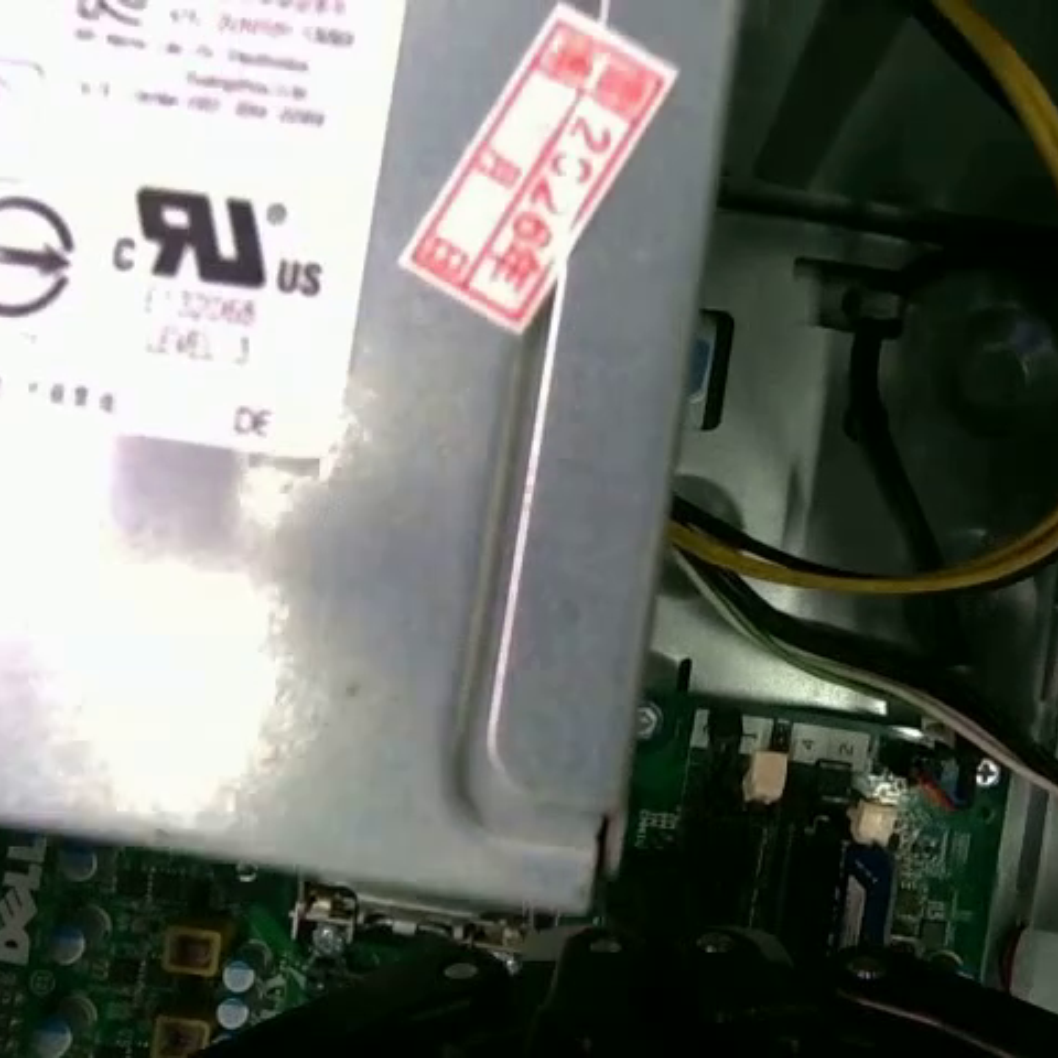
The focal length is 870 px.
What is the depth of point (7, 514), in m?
0.04
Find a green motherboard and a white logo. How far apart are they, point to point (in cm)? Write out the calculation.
Green motherboard: pixel (785, 825), depth ≈ 17.8 cm
White logo: pixel (16, 909), depth ≈ 18.1 cm
Gap across the image ≈ 16.2 cm
Depth gap = 18.1 - 17.8 = 0.3 cm
Straight-line distance = sqrt(gap across the image^2 + depth gap^2) = sqrt(16.2^2 + 0.3^2) = 16.2 cm
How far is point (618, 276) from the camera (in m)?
0.04
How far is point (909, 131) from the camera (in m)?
0.16
